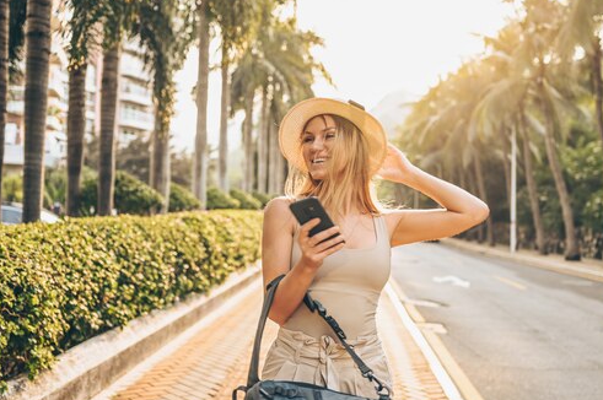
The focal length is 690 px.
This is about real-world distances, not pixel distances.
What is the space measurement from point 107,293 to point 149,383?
946 mm

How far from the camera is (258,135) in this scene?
58252mm

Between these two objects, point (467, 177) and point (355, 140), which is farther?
point (467, 177)

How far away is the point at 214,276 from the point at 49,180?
1785 inches

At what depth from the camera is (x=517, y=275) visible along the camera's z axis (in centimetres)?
2144

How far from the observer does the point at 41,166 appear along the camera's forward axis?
10244 mm

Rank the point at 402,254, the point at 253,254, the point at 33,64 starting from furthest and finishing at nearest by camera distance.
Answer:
the point at 402,254, the point at 253,254, the point at 33,64

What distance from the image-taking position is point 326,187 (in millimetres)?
2598

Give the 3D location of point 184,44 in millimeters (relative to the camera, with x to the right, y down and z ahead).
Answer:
(-3116, -4152, 18319)

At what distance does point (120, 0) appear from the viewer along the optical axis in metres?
12.7

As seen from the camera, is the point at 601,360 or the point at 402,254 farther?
the point at 402,254

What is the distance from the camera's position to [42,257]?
538cm

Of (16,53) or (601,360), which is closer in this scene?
(601,360)

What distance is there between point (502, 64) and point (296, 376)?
39592mm

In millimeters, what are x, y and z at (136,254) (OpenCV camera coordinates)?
(-1825, 605, 7687)

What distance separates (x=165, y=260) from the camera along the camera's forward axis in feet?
28.9

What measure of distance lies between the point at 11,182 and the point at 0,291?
162ft

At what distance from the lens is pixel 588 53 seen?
26090 mm

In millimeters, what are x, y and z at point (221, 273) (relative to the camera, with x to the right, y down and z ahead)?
(-1464, 1339, 12702)

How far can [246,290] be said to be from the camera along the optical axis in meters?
15.1

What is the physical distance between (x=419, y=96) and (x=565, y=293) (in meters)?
50.0

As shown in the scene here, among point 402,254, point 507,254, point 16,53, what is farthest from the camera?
point 507,254

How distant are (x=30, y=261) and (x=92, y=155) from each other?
60.9m
